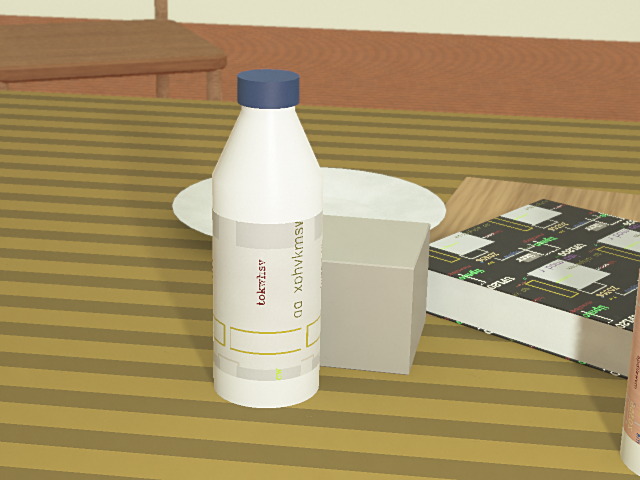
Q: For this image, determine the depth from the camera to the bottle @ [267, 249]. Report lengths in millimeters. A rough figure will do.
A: 614
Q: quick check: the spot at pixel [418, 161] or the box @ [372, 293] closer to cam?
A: box @ [372, 293]
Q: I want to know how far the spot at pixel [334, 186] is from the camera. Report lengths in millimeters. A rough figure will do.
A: 972
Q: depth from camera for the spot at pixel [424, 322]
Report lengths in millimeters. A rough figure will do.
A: 746
